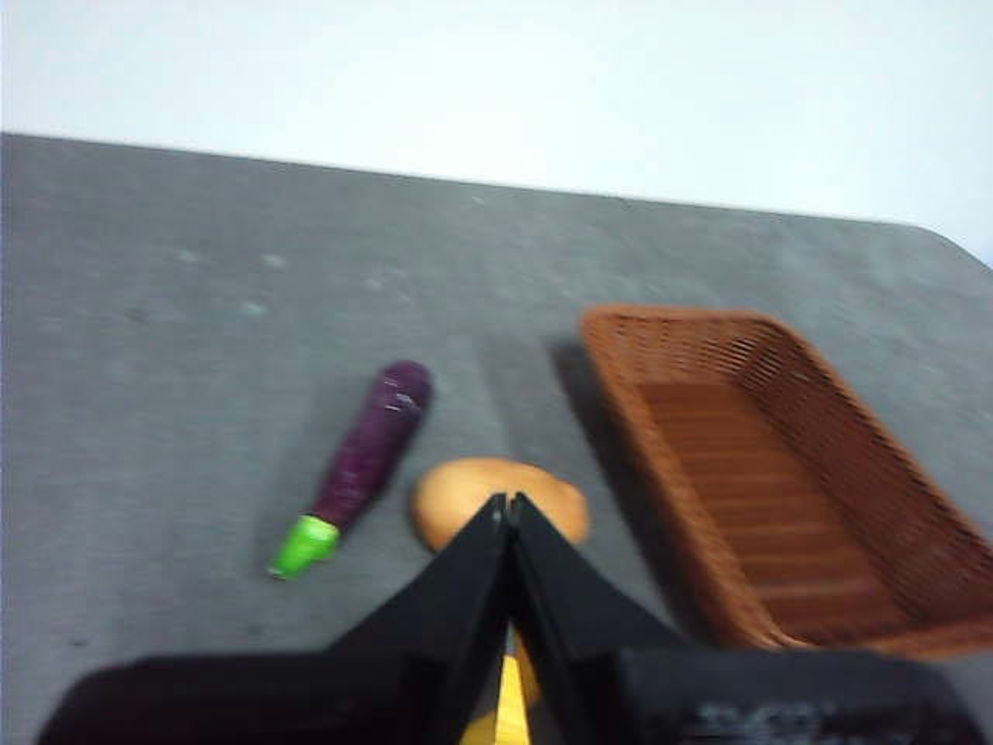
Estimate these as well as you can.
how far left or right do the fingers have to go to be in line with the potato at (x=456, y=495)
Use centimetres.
Left 2.7 centimetres.

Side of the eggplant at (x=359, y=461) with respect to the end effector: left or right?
Left.

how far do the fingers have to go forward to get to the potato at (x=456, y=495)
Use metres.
Approx. 0.203 metres.

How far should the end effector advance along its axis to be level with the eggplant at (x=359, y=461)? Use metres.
Approx. 0.231 metres.

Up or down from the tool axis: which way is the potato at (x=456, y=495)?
Down.

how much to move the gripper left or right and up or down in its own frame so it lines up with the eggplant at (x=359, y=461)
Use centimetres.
Left 8.2 centimetres; down 10.9 centimetres.

